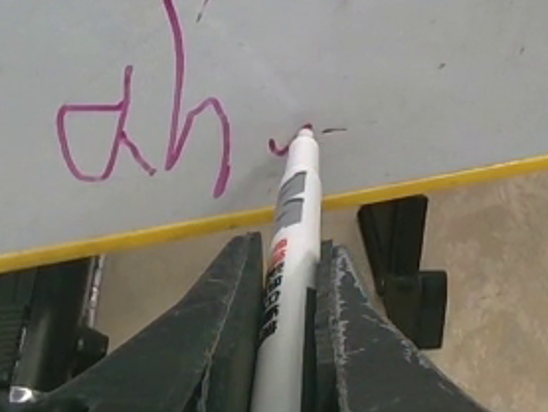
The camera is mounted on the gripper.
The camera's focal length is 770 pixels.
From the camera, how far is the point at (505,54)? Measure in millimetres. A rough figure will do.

210

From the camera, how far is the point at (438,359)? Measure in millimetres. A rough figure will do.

320

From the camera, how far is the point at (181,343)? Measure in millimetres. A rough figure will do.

94

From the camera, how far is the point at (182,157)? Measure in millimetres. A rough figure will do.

203

